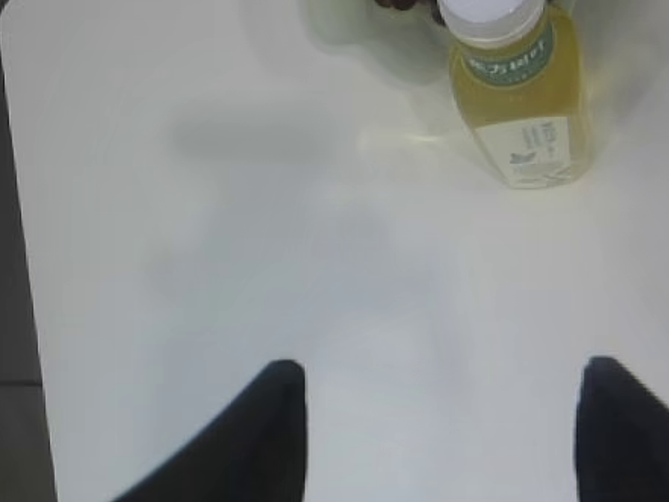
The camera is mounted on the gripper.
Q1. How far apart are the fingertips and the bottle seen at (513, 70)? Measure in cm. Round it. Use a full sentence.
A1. The distance separating the bottle seen at (513, 70) from the fingertips is 22cm.

